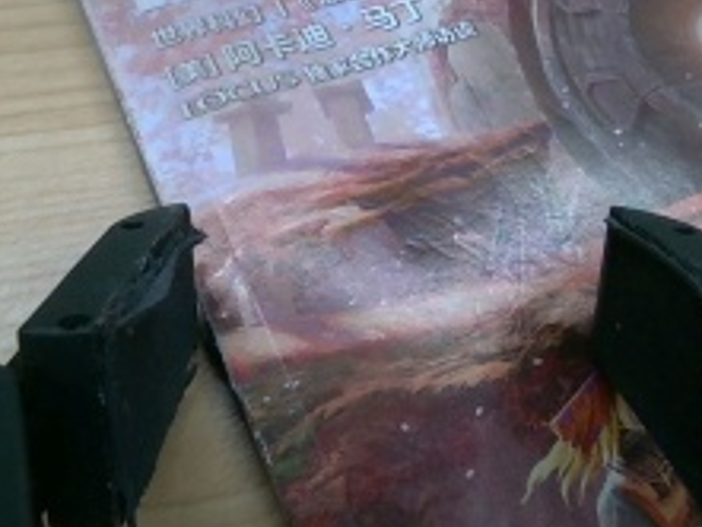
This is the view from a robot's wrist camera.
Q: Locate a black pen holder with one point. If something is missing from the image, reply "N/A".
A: N/A
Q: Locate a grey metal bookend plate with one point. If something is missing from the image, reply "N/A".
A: N/A
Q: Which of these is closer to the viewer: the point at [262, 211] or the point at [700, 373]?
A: the point at [700, 373]
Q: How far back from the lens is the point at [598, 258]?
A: ~10.3 cm
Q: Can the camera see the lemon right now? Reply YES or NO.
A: NO
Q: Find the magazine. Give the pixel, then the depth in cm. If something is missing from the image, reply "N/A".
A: [544, 153], 11.2 cm
